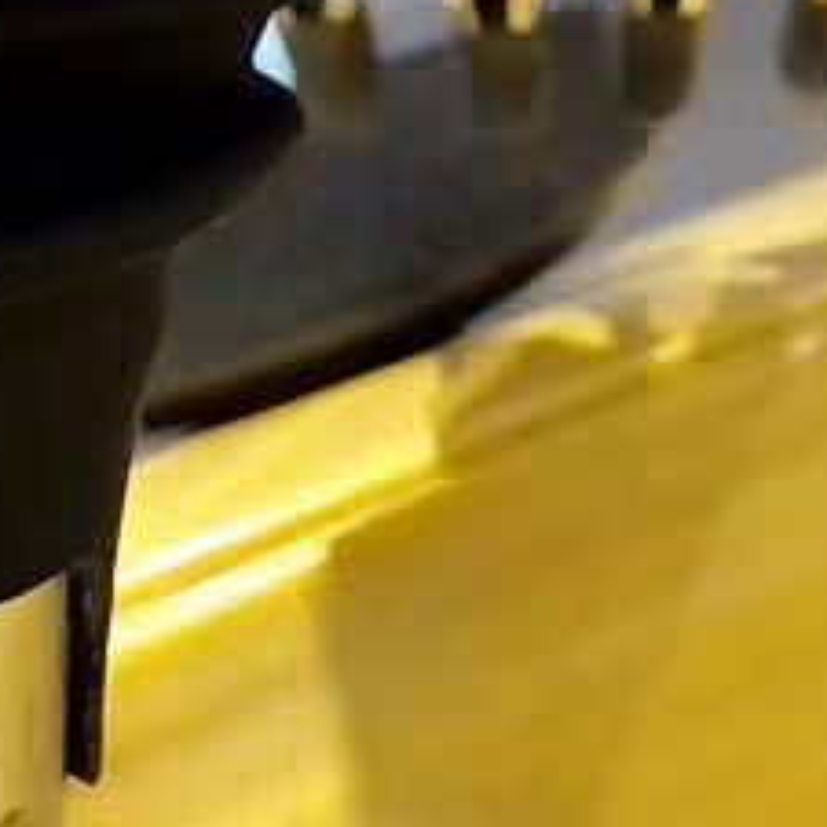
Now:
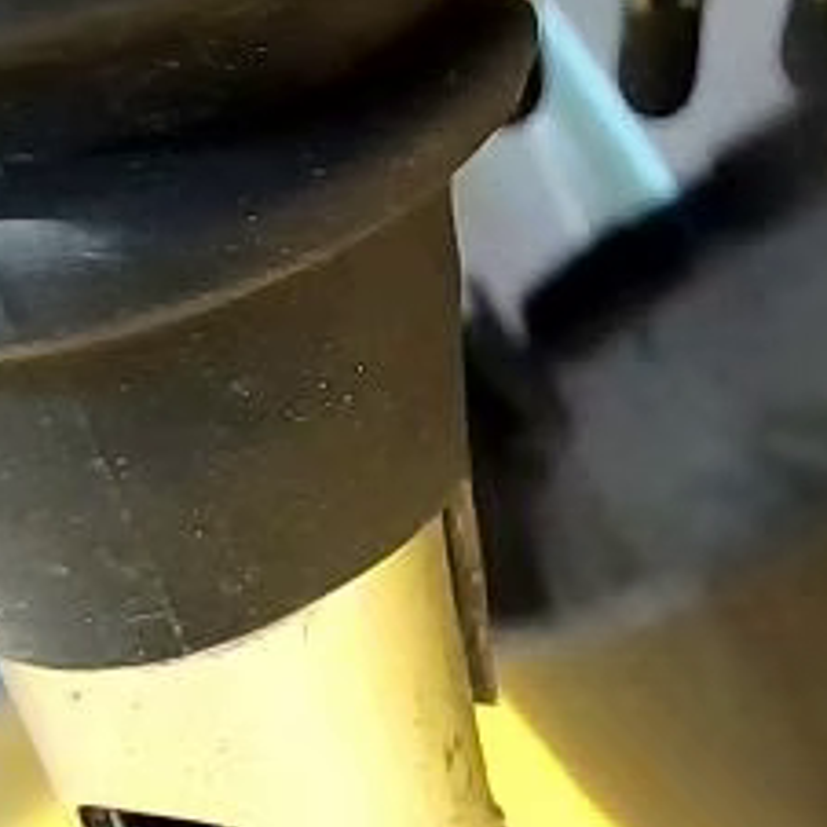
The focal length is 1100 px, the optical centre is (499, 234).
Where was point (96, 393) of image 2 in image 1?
on the gripper
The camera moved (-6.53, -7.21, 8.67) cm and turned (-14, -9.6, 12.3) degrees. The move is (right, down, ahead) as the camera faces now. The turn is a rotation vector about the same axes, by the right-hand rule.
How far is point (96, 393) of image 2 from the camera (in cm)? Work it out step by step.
In image 1: it moves with the camera, so can't triangulate
Depth: about 5.9 cm
